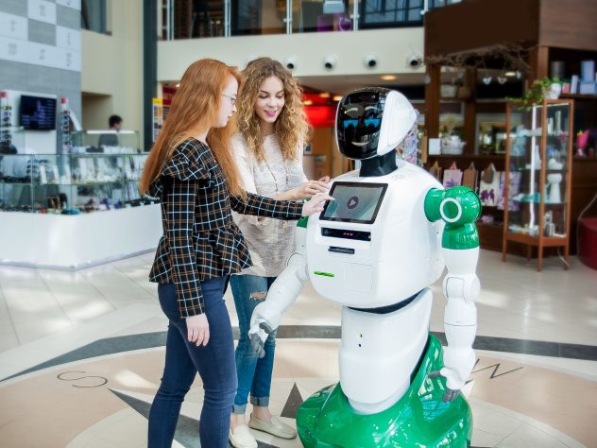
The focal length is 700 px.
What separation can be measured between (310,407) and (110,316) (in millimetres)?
2550

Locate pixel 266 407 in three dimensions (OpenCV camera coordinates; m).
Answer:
(-0.12, 0.71, 2.70)

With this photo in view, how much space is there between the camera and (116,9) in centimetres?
1181

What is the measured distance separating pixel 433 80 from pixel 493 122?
300 cm

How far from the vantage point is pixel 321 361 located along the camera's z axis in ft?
11.8

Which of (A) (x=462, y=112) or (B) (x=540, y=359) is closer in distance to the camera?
(B) (x=540, y=359)

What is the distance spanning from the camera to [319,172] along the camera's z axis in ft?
49.3

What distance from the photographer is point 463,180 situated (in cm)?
829

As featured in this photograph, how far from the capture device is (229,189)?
83.1 inches

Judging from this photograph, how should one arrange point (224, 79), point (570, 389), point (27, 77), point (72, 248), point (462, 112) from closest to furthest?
point (224, 79)
point (570, 389)
point (72, 248)
point (27, 77)
point (462, 112)

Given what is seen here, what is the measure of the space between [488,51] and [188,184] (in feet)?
22.4

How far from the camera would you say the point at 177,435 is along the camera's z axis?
106 inches

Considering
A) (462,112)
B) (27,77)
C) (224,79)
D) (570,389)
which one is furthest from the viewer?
(462,112)

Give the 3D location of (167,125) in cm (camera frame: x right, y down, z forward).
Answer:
(-36, -27, 193)

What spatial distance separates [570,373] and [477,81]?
7.20m

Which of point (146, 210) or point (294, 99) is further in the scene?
point (146, 210)

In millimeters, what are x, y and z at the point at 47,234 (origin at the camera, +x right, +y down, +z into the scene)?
(-2233, 97, 6216)

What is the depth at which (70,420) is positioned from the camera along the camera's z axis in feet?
9.37

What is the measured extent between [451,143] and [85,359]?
605 centimetres

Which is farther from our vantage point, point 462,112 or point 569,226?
point 462,112

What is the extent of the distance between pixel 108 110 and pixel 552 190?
26.1 ft

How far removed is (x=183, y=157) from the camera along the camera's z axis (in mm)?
1814

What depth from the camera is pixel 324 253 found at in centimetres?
213
